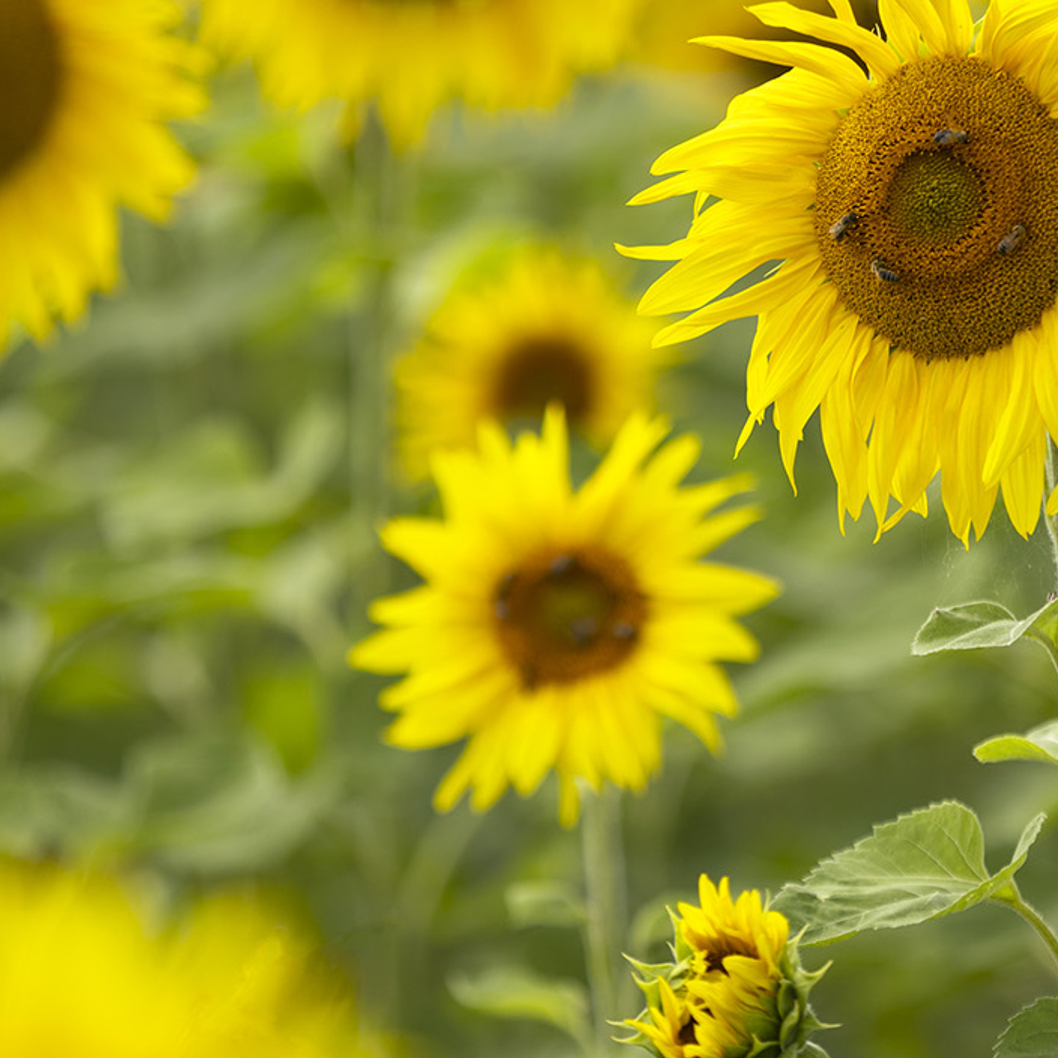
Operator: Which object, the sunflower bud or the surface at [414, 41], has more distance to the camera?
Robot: The surface at [414, 41].
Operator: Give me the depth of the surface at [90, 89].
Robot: 132.8 cm.
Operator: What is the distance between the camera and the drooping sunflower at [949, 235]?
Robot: 76.5 cm.
